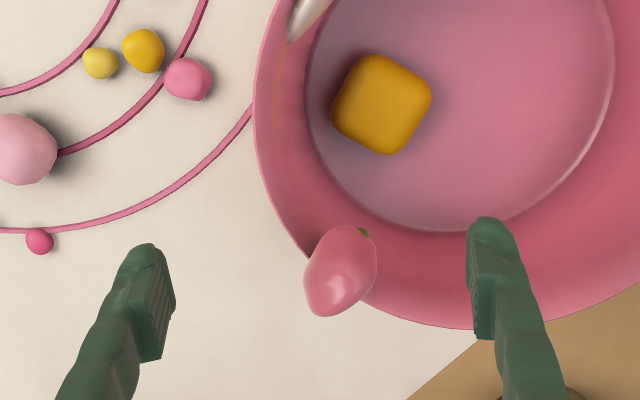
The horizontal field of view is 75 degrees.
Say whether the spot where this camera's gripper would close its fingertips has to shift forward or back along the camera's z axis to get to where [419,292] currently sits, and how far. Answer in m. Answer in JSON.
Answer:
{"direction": "forward", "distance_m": 0.107}

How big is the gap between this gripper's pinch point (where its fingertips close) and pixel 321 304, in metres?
0.04

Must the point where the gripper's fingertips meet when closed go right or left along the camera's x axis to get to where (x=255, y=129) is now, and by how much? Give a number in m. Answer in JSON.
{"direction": "left", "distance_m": 0.033}

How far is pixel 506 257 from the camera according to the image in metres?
0.14

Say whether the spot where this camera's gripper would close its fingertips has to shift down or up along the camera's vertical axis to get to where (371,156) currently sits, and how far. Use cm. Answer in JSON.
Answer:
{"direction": "up", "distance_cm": 6.3}

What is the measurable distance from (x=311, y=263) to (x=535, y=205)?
224mm

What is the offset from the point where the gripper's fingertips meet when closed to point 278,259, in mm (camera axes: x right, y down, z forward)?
(-37, 29, 218)

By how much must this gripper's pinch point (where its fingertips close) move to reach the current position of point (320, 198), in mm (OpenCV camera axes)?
(2, -28, 138)

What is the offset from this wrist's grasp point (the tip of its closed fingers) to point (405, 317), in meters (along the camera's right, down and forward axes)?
(0.056, 0.047, 0.089)

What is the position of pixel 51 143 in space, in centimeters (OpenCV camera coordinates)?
(-22.7, -4.8, 35.1)

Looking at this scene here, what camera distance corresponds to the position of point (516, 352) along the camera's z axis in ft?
0.33

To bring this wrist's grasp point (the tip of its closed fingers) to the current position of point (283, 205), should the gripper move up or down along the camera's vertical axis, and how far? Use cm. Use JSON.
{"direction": "up", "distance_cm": 2.4}

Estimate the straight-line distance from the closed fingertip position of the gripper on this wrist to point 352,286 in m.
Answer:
0.03

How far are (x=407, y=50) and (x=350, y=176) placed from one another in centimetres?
10.8

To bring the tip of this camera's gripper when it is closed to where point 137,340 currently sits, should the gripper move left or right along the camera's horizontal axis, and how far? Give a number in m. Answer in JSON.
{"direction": "left", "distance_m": 0.059}

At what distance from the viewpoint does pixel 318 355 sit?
432 millimetres

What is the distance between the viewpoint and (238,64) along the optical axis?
1.077 feet

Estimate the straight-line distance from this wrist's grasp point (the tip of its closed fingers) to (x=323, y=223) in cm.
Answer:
12.1

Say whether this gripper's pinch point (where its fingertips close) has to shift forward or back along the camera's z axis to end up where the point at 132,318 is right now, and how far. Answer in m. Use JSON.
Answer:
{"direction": "back", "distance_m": 0.038}

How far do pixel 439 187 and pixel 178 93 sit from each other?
0.22m
